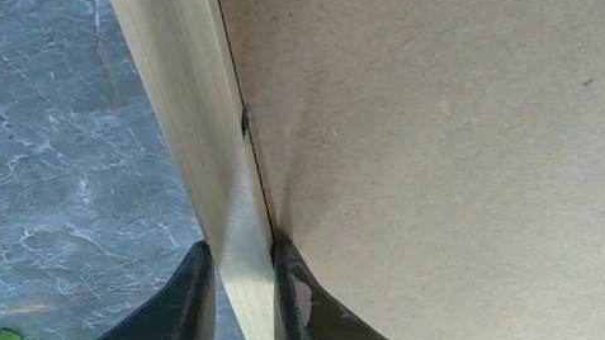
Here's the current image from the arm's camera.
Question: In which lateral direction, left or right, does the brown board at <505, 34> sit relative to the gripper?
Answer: Going by the photo, right.

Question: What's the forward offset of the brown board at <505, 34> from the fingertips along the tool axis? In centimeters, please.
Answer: Still 0.6 centimeters.

